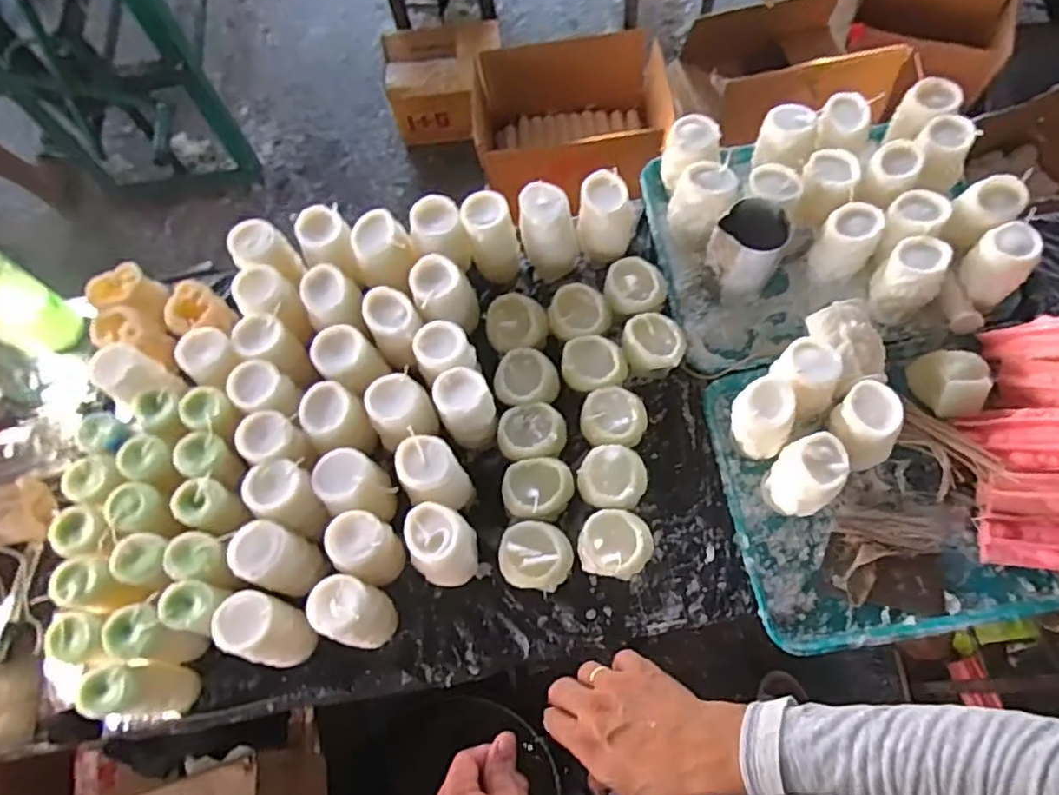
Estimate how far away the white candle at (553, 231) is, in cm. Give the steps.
Edge pixels: (536, 181), (558, 279)
Physical size ≈ 13.2 cm
Size in pixels = √((558 − 536)² + (279 − 181)²) = 100 px
Focal length ≈ 640 px
Distance = focal length × physical size ÷ size in pixels = 640 × 13.2 ÷ 100 = 84.5 cm
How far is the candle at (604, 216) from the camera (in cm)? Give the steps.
Edge pixels: (608, 169), (608, 263)
Physical size ≈ 12.3 cm
Size in pixels = 263 − 169 = 94 px
Distance = focal length × physical size ÷ size in pixels = 640 × 12.3 ÷ 94 = 83.7 cm
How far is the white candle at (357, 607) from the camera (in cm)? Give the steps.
Edge pixels: (310, 592), (395, 633)
Physical size ≈ 9.8 cm
Size in pixels = √((395 − 310)² + (633 − 592)²) = 94 px
Distance = focal length × physical size ÷ size in pixels = 640 × 9.8 ÷ 94 = 66.7 cm
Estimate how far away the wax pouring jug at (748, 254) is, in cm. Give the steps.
Edge pixels: (746, 197), (746, 298)
Physical size ≈ 12.7 cm
Size in pixels = 298 − 197 = 101 px
Distance = focal length × physical size ÷ size in pixels = 640 × 12.7 ÷ 101 = 80.5 cm
